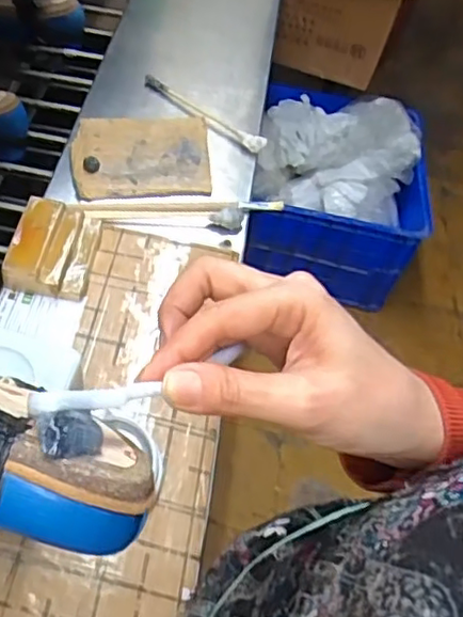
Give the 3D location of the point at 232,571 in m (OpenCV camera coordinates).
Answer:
(-0.003, 0.156, 0.432)

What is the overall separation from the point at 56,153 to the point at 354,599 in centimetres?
72.2

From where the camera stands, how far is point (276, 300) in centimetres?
27.6

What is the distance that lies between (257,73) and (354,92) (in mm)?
781

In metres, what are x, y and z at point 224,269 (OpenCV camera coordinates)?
(-0.004, -0.019, 0.301)

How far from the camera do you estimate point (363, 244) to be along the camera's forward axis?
4.853ft

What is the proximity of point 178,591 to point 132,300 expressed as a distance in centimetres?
25.5

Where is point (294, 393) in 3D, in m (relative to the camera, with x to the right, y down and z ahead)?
(0.023, 0.031, 0.267)

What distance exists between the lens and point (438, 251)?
5.965 feet

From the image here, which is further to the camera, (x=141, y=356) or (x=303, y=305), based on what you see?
(x=141, y=356)

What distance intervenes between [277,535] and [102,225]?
15.01 inches

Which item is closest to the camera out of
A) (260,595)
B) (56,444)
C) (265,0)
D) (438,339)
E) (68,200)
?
(56,444)

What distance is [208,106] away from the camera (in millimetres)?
845

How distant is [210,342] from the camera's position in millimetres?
274

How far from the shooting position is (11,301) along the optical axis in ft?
2.072

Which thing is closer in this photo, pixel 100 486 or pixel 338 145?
pixel 100 486

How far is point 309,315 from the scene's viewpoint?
278 millimetres

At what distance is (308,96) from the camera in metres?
1.625

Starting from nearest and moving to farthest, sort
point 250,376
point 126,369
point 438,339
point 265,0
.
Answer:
point 250,376 < point 126,369 < point 265,0 < point 438,339

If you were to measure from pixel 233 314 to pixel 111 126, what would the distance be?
1.935ft

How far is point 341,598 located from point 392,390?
8.0 cm

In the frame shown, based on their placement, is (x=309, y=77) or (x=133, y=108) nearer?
(x=133, y=108)

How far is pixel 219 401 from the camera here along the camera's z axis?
0.874 feet
